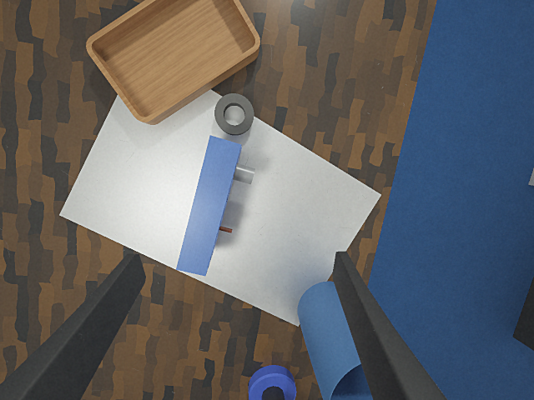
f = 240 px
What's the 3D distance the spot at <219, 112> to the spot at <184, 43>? 10.8 cm
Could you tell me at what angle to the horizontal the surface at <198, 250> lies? 0 deg
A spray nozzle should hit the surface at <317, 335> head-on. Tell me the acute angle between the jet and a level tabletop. 1 deg
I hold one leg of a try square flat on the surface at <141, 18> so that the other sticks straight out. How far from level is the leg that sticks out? 1 deg
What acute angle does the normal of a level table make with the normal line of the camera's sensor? 11 deg
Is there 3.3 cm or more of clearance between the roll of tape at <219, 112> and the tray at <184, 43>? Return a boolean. false
